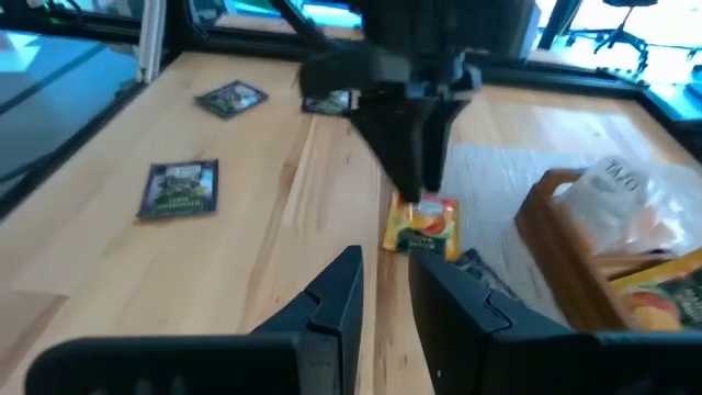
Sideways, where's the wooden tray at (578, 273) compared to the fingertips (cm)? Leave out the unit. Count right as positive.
15.0
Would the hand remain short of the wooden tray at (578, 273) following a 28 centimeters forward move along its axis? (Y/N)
N
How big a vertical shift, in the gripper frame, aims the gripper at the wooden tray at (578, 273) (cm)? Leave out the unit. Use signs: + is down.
8.8
